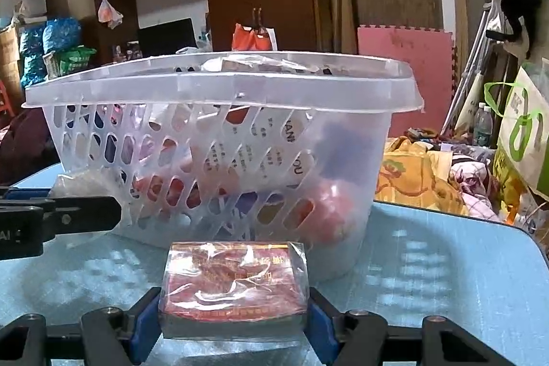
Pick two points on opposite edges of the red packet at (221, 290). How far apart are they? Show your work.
Physical size ≈ 5.2 cm
Opposite edges: (161, 290), (309, 292)
Apparent size = sqrt((309 - 161)^2 + (292 - 290)^2) = 148 px
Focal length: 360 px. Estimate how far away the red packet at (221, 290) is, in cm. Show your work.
Depth = focal length * physical size / apparent size = 360 * 5.2 / 148 = 12.6 cm
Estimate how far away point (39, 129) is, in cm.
112.2
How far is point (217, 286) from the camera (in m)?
0.125
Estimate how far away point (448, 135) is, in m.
1.485
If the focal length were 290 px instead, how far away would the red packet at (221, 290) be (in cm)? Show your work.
Depth = focal length * physical size / apparent size = 290 * 5.2 / 148 = 10.2 cm
